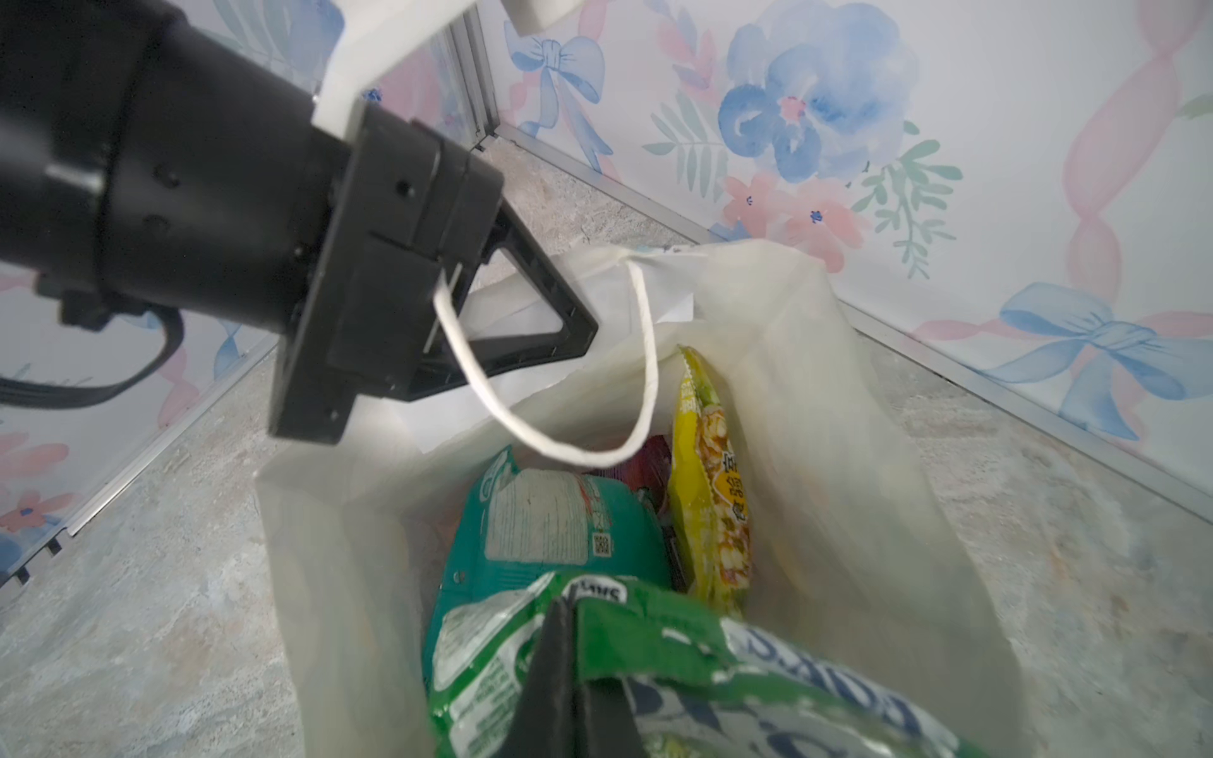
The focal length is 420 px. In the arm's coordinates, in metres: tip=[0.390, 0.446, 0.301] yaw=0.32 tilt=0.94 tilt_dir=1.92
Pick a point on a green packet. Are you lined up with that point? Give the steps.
Green packet: pixel (656, 655)
Going straight down, the gripper lands at: (569, 622)
Gap right in the picture ≈ 0.016 m
Gap up in the picture ≈ -0.005 m
Picture right, in the arm's axes = (cos(yaw), sin(yaw)) = (cos(0.32), sin(0.32)) = (0.949, 0.315)
Picture up, in the arm's axes = (-sin(yaw), cos(yaw)) = (-0.315, 0.949)
Move = gap right × picture right + gap up × picture up = 0.016 × (0.949, 0.315) + (-0.005) × (-0.315, 0.949) = (0.017, 0.000) m
Target = tip + move = (0.390, 0.446) + (0.017, 0.000) = (0.407, 0.446) m
Distance to move = √(0.017² + 0.000²) = 0.017 m
Lined up (within 0.02 m)? 0.017 < 0.02, so yes
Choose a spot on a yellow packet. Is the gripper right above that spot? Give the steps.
Yellow packet: pixel (712, 499)
Going straight down, the gripper lands at: (569, 622)
Gap right in the picture ≈ 0.062 m
Gap up in the picture ≈ 0.044 m
Picture right, in the arm's axes = (cos(yaw), sin(yaw)) = (cos(0.32), sin(0.32)) = (0.949, 0.315)
Picture up, in the arm's axes = (-sin(yaw), cos(yaw)) = (-0.315, 0.949)
Move = gap right × picture right + gap up × picture up = 0.062 × (0.949, 0.315) + 0.044 × (-0.315, 0.949) = (0.045, 0.061) m
Target = tip + move = (0.390, 0.446) + (0.045, 0.061) = (0.435, 0.507) m
Distance to move = √(0.045² + 0.061²) = 0.076 m
Lined up (within 0.02 m)? 0.076 ≥ 0.02, so no
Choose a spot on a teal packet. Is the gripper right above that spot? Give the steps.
Teal packet: pixel (545, 525)
Going straight down, the gripper lands at: (569, 622)
Gap right in the picture ≈ -0.019 m
Gap up in the picture ≈ 0.041 m
Picture right, in the arm's axes = (cos(yaw), sin(yaw)) = (cos(0.32), sin(0.32)) = (0.949, 0.315)
Picture up, in the arm's axes = (-sin(yaw), cos(yaw)) = (-0.315, 0.949)
Move = gap right × picture right + gap up × picture up = -0.019 × (0.949, 0.315) + 0.041 × (-0.315, 0.949) = (-0.031, 0.033) m
Target = tip + move = (0.390, 0.446) + (-0.031, 0.033) = (0.359, 0.479) m
Distance to move = √((-0.031)² + 0.033²) = 0.045 m
Lined up (within 0.02 m)? 0.045 ≥ 0.02, so no
